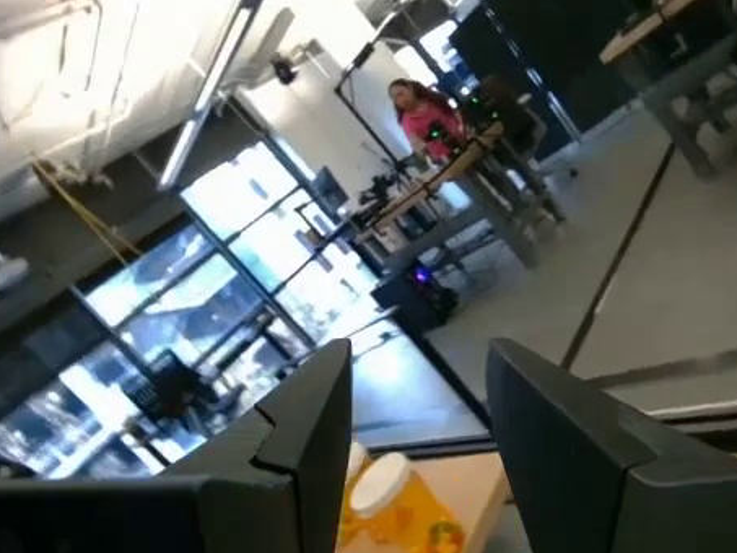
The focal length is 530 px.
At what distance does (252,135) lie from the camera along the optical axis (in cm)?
502.2

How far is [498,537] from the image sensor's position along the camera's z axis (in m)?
0.36

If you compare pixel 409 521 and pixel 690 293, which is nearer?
pixel 409 521

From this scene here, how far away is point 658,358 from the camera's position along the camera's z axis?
1.94 m

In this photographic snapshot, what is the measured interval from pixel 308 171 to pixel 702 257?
3.46 m

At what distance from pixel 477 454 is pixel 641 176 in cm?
364.3

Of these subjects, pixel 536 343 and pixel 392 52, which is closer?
pixel 536 343

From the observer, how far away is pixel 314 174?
4932 millimetres

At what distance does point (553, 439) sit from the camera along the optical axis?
0.08 metres

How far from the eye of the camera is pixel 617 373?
204.0cm

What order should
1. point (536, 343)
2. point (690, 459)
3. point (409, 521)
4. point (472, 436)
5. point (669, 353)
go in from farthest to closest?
point (536, 343) → point (669, 353) → point (472, 436) → point (409, 521) → point (690, 459)

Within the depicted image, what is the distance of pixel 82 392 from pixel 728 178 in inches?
187.53

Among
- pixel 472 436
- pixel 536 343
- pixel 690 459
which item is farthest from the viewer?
pixel 536 343

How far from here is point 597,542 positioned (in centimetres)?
6.7

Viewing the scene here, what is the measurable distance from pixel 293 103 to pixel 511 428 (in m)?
5.17

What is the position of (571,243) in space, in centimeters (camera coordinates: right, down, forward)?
(134.2, -22.1, 345.9)

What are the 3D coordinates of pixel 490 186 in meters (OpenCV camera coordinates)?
(0.864, -0.639, 3.733)

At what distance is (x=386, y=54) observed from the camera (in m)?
4.65

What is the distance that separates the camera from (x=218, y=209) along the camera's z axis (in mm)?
4902

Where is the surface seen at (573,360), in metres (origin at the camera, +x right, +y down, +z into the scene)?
(0.917, 0.374, 2.341)

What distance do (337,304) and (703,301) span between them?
3346mm

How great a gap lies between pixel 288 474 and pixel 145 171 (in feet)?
17.19
